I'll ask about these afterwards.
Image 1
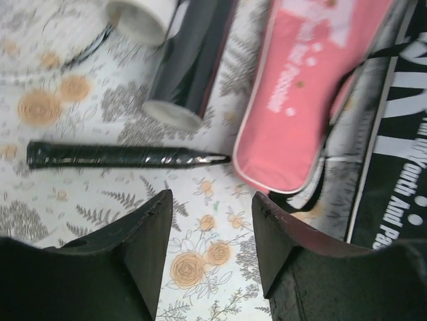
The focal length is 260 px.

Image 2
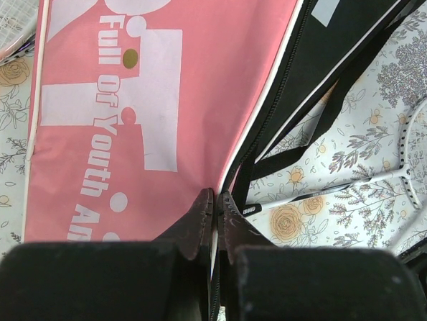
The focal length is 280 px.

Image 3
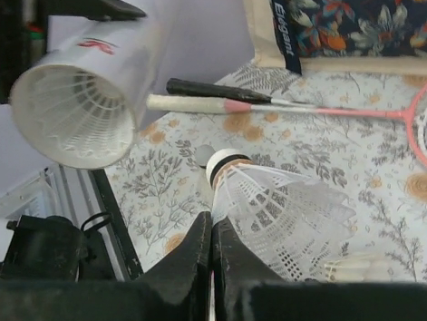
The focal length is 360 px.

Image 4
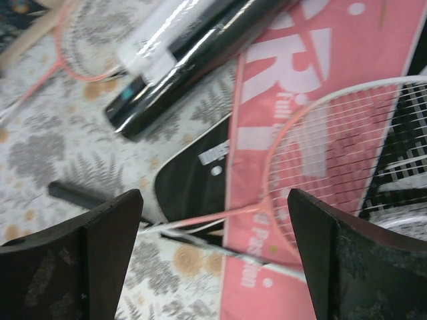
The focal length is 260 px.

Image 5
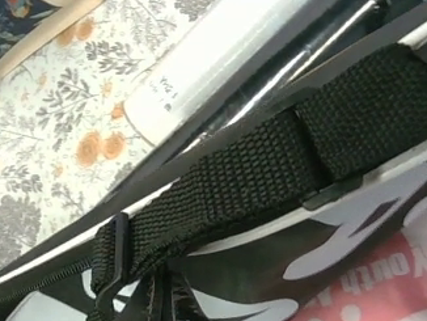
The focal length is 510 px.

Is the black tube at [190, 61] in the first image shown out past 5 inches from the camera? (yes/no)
Yes
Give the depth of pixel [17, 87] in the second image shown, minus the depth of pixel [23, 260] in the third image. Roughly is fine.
-3 inches
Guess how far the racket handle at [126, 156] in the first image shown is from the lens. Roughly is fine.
11 inches
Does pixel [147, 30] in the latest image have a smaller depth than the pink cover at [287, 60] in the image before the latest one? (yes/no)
No
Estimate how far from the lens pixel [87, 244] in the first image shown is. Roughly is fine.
3 inches
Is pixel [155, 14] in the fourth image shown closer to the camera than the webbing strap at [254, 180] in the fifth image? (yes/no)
No
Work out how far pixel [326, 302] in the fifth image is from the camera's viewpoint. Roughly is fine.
12 inches
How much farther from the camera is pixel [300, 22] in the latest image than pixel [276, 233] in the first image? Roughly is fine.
10 inches
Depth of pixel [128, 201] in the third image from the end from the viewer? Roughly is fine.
21 inches
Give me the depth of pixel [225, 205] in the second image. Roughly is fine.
5 inches
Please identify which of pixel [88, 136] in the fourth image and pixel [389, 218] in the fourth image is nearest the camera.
Pixel [389, 218] in the fourth image
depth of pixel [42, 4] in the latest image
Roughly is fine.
24 inches
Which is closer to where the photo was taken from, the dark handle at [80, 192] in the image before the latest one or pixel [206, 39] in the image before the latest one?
Pixel [206, 39] in the image before the latest one
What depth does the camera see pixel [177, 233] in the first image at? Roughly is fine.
12 inches
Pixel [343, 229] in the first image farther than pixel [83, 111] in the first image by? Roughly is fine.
3 inches
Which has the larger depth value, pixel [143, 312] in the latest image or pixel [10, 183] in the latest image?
Pixel [10, 183] in the latest image
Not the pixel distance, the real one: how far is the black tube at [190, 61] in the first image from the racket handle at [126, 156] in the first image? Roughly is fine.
5 inches
